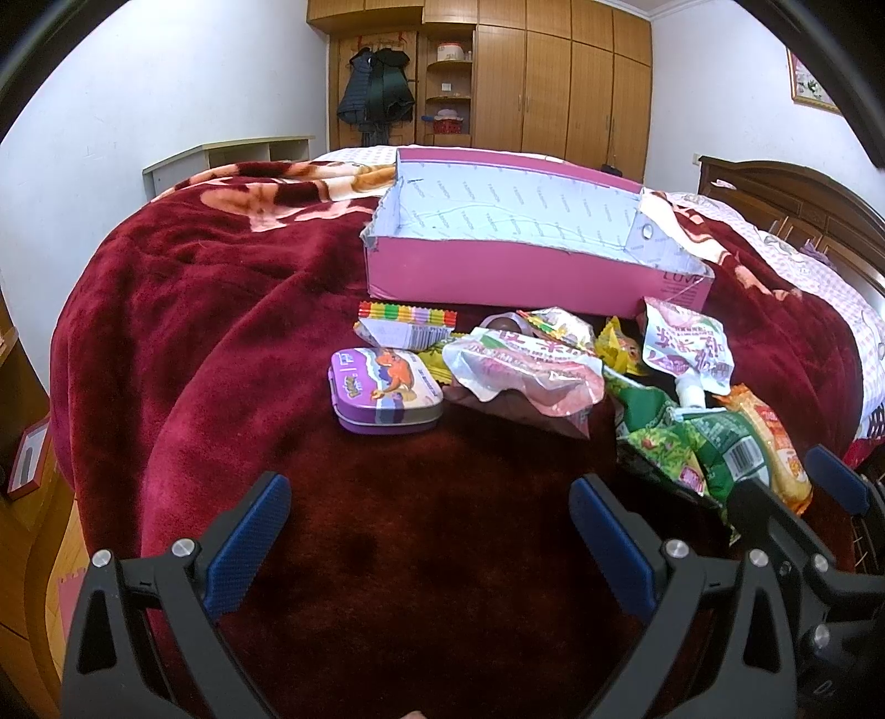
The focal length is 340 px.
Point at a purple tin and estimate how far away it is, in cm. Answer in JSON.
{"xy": [384, 391], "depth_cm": 14.2}
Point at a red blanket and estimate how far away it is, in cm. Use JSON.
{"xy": [222, 308], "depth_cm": 20.6}
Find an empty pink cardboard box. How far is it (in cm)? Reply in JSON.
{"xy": [515, 279], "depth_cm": 20.8}
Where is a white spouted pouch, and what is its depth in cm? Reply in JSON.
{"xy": [685, 349], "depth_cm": 16.2}
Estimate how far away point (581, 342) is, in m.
0.172
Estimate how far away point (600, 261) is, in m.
0.191
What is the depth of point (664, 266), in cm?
26.9
